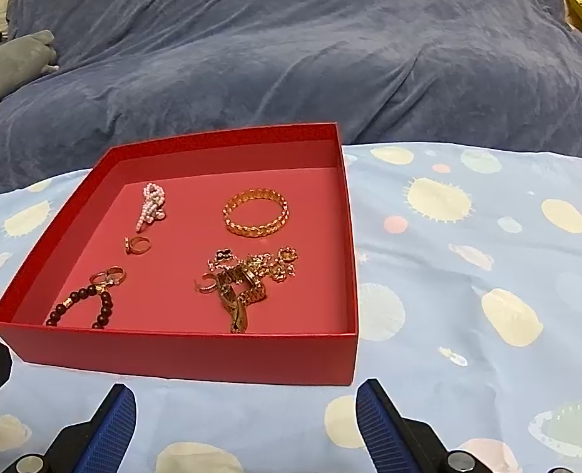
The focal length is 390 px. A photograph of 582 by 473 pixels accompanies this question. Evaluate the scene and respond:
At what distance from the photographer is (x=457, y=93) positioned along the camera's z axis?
0.771 meters

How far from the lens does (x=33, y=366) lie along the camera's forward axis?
0.224 m

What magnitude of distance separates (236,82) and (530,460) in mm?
818

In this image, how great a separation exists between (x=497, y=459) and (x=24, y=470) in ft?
0.700

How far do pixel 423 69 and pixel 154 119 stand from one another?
61.7cm

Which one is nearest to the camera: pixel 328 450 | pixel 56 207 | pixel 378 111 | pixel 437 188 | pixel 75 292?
pixel 328 450

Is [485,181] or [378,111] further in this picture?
[378,111]

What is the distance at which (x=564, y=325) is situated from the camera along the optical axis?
222 mm

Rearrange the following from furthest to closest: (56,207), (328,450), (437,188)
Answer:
1. (56,207)
2. (437,188)
3. (328,450)

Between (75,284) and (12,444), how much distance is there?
0.148m

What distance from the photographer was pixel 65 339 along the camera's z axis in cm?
19.7

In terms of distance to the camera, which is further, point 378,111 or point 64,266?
point 378,111

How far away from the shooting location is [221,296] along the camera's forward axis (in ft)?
0.848

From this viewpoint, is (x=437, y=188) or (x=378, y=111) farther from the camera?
(x=378, y=111)

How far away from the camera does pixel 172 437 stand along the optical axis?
0.186 metres

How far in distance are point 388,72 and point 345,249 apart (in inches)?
25.32

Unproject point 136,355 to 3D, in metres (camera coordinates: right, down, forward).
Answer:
(-0.087, 0.067, 0.200)

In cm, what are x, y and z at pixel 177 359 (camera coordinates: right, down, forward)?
(-6.2, 6.7, 19.8)

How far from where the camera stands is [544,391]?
18.8 cm

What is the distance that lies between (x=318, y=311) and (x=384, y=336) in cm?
4.6

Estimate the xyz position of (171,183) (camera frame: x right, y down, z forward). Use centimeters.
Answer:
(-12.5, -5.8, 39.4)

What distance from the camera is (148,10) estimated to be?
41.10 inches

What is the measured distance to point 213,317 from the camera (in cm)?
25.3
